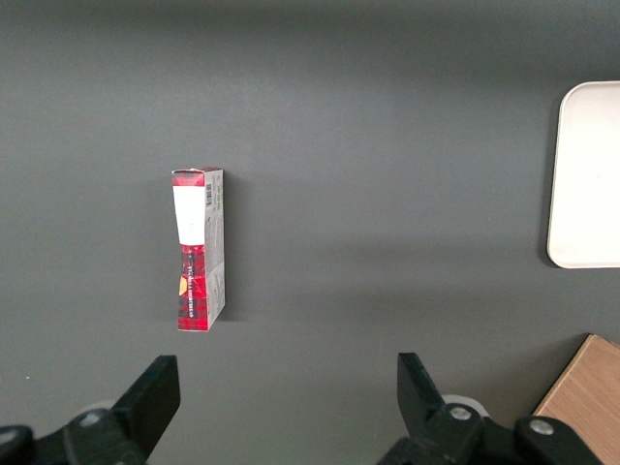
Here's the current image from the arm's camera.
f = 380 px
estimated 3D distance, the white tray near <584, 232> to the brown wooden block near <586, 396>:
237 millimeters.
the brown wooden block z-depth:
542 millimeters.
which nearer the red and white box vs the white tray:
The red and white box.
